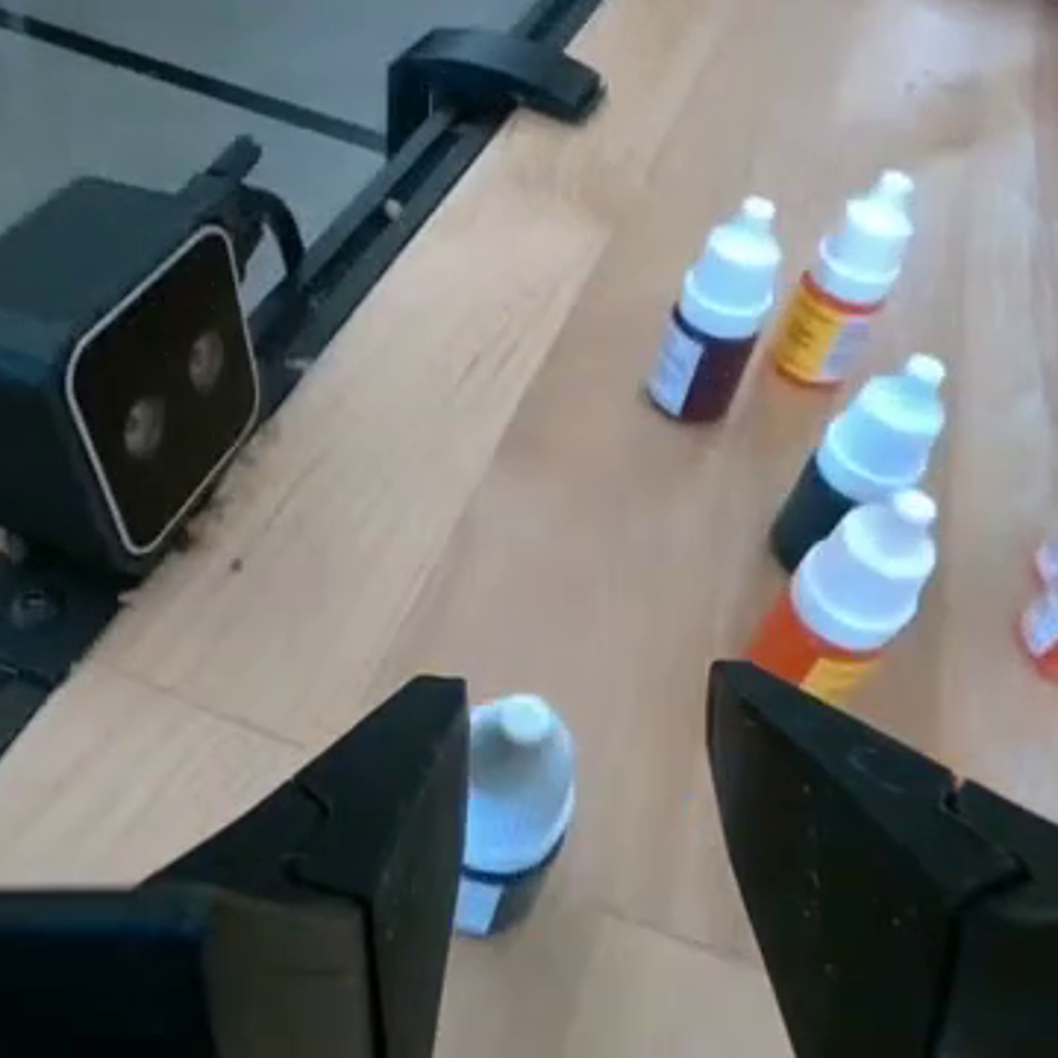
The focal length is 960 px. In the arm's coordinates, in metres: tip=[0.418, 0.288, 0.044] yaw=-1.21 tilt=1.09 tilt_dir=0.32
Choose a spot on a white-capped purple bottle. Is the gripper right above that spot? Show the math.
White-capped purple bottle: at (515, 800)
Spot straight below the gripper: (542, 855)
Error right in the picture ≈ -0.008 m
Error up in the picture ≈ -0.008 m (measured in the arm's xy plane; from this camera angle, the point appears above the landing spot)
Picture right, in the arm's axes = (cos(yaw), sin(yaw)) = (cos(-1.21), sin(-1.21)) = (0.353, -0.936)
Picture up, in the arm's axes = (-sin(yaw), cos(yaw)) = (0.936, 0.353)
Move = error right * picture right + error up * picture up = -0.008 * (0.353, -0.936) + (-0.008) * (0.936, 0.353) = (-0.010, 0.005) m
Target = tip + move = (0.418, 0.288) + (-0.010, 0.005) = (0.408, 0.293) m
Length of the move = sqrt((-0.010)^2 + 0.005^2) = 0.011 m
Lined up (within 0.02 m)? 0.011 < 0.02, so yes
